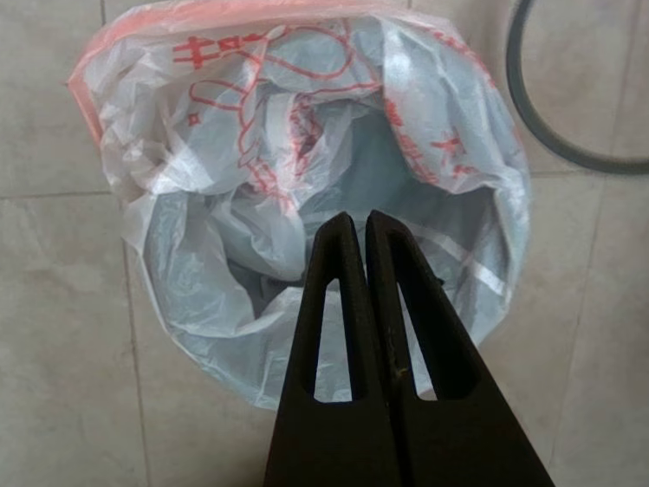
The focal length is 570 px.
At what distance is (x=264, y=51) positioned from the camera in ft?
0.982

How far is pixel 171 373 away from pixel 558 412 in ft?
1.931

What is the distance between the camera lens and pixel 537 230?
0.745 meters

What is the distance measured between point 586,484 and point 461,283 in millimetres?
730

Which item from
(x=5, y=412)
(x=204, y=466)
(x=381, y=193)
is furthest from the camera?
(x=204, y=466)

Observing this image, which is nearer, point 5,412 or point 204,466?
point 5,412

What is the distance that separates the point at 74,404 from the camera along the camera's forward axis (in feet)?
2.038

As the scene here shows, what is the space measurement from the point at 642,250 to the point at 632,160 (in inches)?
6.16

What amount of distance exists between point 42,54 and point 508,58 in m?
0.486

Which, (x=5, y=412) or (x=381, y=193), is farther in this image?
(x=5, y=412)

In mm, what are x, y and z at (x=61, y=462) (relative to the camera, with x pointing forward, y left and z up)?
(638, 307, -256)

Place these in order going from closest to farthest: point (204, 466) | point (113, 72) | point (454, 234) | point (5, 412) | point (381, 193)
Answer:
point (113, 72) < point (454, 234) < point (381, 193) < point (5, 412) < point (204, 466)

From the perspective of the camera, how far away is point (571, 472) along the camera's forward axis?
911 mm

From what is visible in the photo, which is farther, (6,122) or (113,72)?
(6,122)

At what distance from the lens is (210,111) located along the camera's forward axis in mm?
295

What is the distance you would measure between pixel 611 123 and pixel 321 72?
54.5 cm

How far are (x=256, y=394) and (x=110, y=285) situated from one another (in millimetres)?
296

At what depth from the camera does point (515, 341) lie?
2.596ft

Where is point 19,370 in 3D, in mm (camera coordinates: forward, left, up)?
(593, 330, -137)

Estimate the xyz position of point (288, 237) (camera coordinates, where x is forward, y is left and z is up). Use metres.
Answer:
(0.411, 0.027, 0.004)

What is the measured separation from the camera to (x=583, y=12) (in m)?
0.650

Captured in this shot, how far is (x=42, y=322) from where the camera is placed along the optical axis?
1.915ft

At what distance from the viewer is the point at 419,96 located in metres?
0.325
